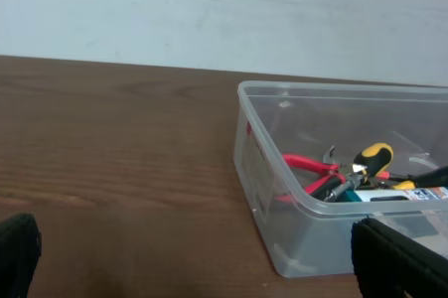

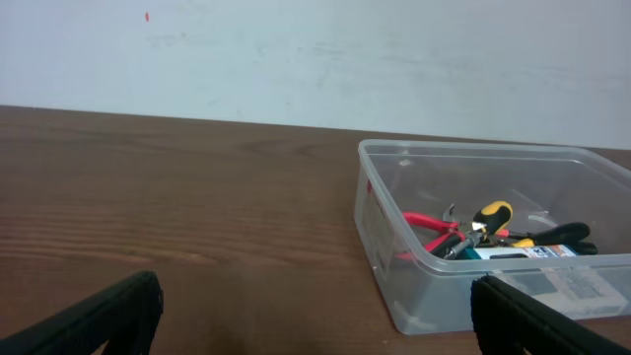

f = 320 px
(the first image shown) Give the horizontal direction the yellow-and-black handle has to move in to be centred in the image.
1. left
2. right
1.
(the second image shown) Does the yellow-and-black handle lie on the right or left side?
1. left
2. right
2.
